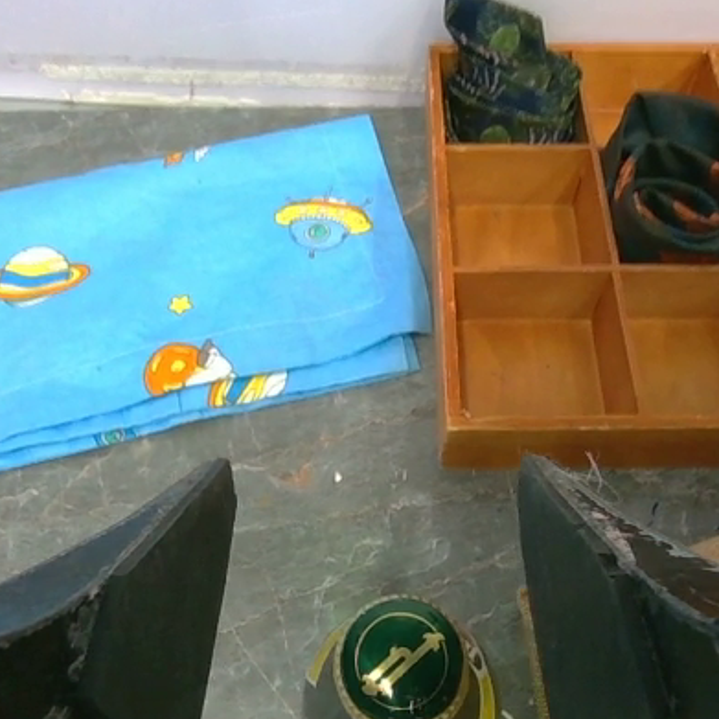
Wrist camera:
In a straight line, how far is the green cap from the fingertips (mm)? 37mm
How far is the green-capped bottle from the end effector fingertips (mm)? 44mm
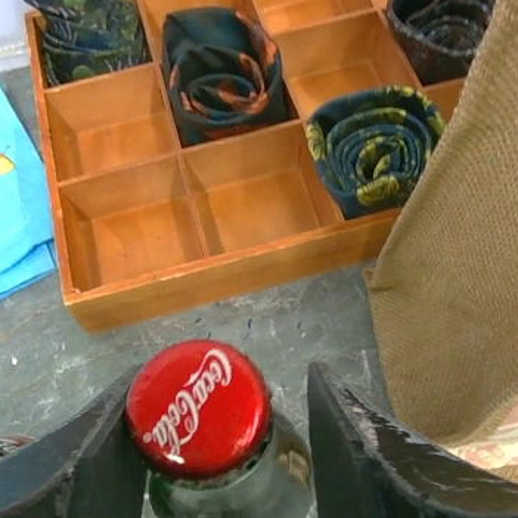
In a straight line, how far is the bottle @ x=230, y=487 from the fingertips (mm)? 31mm
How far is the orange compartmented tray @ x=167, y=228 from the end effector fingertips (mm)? 267mm
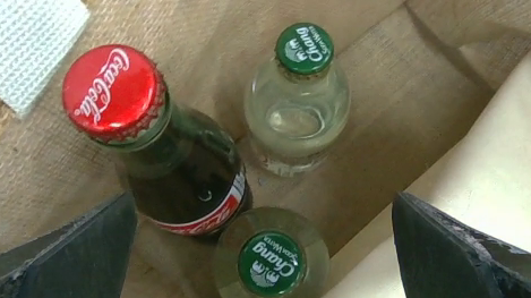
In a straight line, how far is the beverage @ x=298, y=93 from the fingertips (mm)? 86mm
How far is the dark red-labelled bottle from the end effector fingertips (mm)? 34mm
